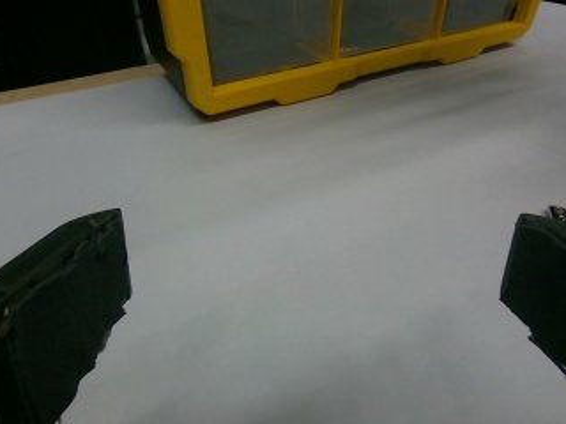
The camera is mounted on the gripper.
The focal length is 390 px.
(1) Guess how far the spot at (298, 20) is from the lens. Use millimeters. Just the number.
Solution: 308
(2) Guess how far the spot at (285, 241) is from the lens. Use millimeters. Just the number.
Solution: 211
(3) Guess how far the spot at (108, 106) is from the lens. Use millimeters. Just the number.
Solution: 340
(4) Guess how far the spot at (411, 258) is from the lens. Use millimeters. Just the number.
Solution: 200
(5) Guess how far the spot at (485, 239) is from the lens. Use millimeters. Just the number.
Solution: 209
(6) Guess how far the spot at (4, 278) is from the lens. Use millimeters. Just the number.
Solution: 62
